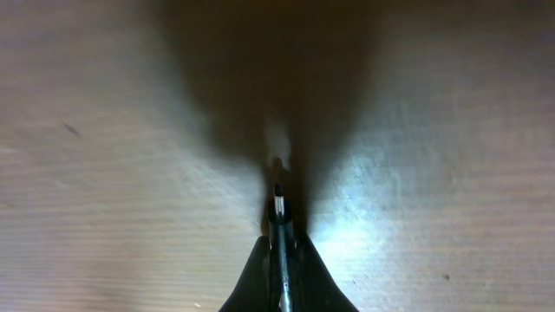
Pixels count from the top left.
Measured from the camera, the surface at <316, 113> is 6 centimeters away.
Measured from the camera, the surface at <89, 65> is 6 centimeters away.
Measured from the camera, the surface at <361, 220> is 9 centimeters away.
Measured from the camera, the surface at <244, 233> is 10 centimeters away.
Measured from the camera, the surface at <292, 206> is 9 centimeters away.
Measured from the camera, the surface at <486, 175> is 7 centimeters away.
